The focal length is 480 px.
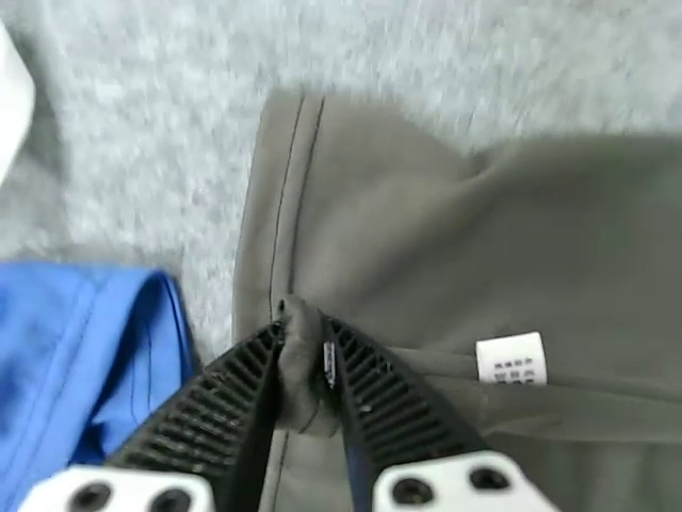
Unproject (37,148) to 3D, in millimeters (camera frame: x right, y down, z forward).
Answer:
(-102, -35, 170)

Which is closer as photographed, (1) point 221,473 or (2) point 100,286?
(1) point 221,473

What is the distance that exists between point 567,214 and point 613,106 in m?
0.04

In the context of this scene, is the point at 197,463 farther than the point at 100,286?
No

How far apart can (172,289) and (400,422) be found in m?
0.11

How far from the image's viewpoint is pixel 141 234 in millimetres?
174

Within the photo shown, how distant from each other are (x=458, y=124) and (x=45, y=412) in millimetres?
165

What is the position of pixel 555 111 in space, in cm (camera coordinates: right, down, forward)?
(7.8, -4.8, 16.8)

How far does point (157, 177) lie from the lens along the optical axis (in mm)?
172

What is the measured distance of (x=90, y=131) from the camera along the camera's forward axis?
17.0 cm

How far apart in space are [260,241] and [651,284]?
12.9 cm

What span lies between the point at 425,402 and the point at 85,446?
123 mm

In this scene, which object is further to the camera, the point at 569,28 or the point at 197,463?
the point at 569,28

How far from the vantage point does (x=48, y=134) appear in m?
0.17

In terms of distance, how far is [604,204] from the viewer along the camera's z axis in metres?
0.16

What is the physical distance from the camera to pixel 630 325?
0.16m

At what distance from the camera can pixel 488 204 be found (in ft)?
0.51

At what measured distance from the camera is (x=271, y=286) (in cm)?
16.1

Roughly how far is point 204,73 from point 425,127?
79 mm

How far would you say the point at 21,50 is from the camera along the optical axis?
0.17 metres

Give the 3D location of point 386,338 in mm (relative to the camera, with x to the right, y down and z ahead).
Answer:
(19, 29, 159)
